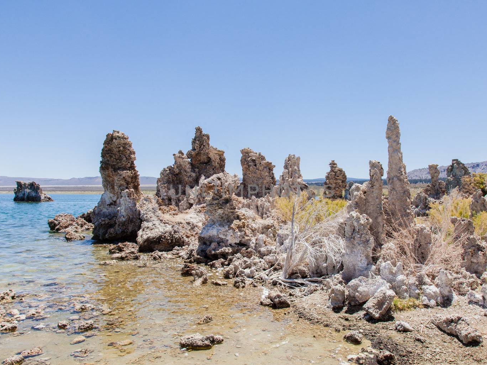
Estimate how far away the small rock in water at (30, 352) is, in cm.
533.2
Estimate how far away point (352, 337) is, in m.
5.398
